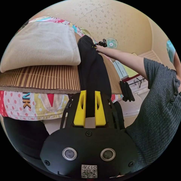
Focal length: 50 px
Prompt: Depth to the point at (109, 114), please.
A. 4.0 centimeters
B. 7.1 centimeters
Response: B

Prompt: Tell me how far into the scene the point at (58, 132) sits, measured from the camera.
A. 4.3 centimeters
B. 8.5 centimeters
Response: A

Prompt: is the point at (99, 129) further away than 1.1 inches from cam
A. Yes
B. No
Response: A

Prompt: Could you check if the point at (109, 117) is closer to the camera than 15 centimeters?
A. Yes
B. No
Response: A

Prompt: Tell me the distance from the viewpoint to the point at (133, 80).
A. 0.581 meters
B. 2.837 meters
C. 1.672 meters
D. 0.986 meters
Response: C

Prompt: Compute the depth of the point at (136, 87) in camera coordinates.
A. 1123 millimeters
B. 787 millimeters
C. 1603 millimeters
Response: C

